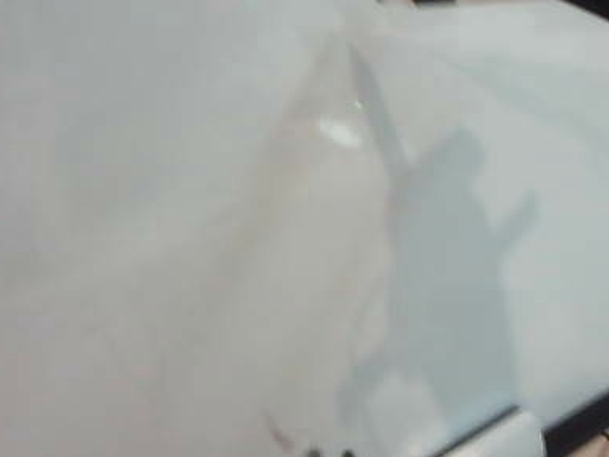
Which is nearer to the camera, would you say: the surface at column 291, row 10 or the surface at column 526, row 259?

the surface at column 291, row 10

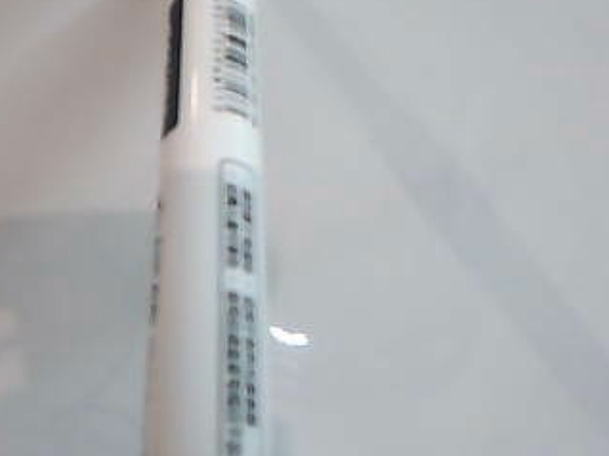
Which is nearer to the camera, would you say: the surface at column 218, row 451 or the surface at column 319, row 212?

the surface at column 218, row 451

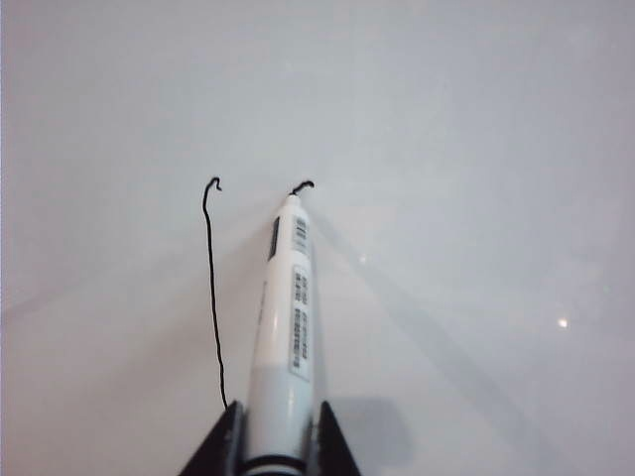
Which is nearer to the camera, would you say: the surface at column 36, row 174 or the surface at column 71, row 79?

the surface at column 71, row 79

